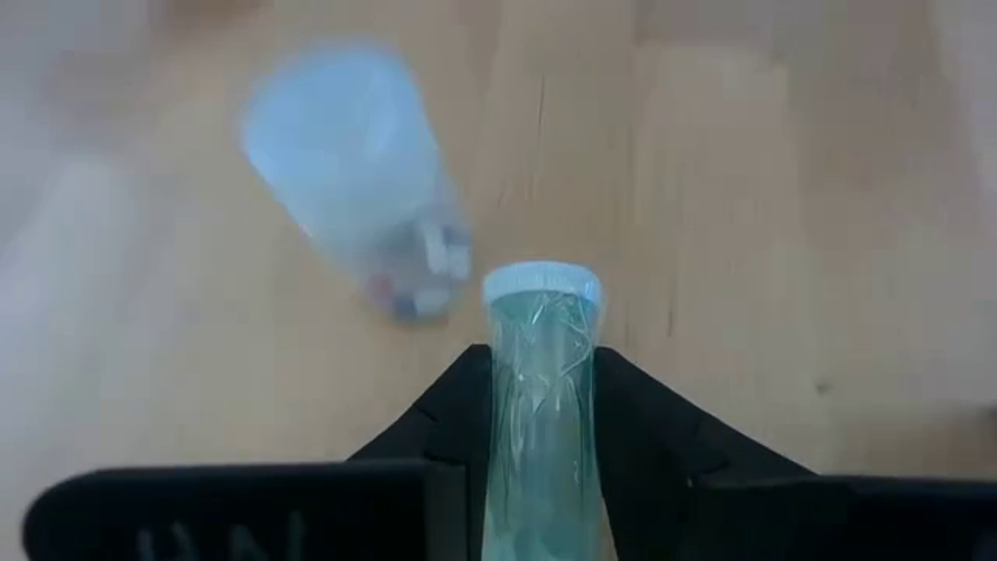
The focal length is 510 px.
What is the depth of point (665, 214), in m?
0.144
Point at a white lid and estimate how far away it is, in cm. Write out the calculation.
Pixel: (531, 275)
Opposite edges: (483, 283), (600, 284)
Size in pixels = √((600 − 483)² + (284 − 283)²) = 117 px
Real size ≈ 2.6 cm
Distance = focal length × real size / size in pixels = 510 × 2.6 / 117 = 11.3 cm
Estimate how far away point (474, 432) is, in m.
0.070
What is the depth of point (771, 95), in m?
0.158
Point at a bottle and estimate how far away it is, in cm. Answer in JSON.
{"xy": [340, 148], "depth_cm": 8.7}
